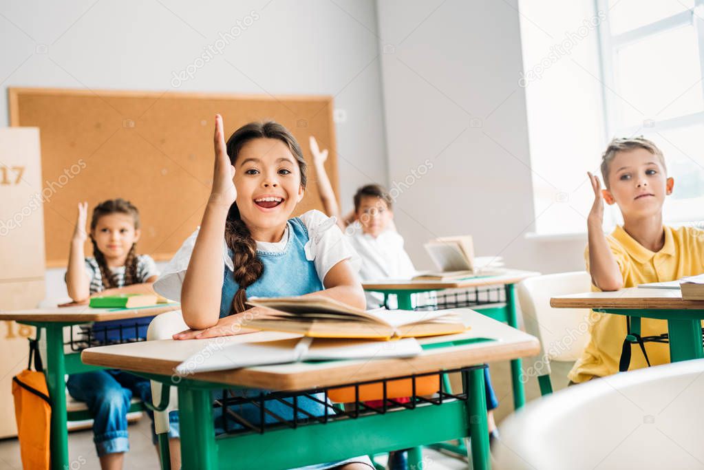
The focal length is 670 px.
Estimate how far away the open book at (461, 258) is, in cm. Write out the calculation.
Endpoints: (417, 276), (494, 268)
Actual size: about 32.7 cm
Size in pixels = sqrt((494 - 417)^2 + (276 - 268)^2) = 77 px
Depth = focal length * actual size / size in pixels = 670 * 32.7 / 77 = 284.5 cm
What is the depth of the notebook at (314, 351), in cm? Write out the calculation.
Endpoints: (180, 364), (420, 345)
Actual size: about 30.5 cm
Size in pixels = sqrt((420 - 180)^2 + (364 - 345)^2) = 241 px
Depth = focal length * actual size / size in pixels = 670 * 30.5 / 241 = 84.8 cm
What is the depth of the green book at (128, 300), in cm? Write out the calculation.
Endpoints: (89, 303), (158, 300)
Actual size: about 24.2 cm
Size in pixels = sqrt((158 - 89)^2 + (303 - 300)^2) = 69 px
Depth = focal length * actual size / size in pixels = 670 * 24.2 / 69 = 235.0 cm
